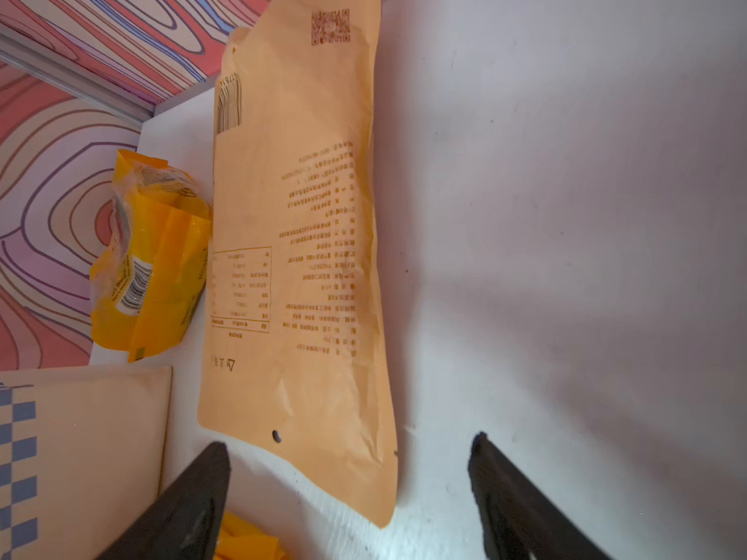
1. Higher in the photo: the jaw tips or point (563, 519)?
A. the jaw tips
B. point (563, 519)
A
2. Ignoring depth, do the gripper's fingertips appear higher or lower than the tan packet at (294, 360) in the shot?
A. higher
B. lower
B
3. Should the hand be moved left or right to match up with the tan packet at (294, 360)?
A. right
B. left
B
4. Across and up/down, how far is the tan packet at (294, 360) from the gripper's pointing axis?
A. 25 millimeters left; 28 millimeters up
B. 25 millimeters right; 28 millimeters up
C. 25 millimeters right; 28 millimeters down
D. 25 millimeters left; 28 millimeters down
D
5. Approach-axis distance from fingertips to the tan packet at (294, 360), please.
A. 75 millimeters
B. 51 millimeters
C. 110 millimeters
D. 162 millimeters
A
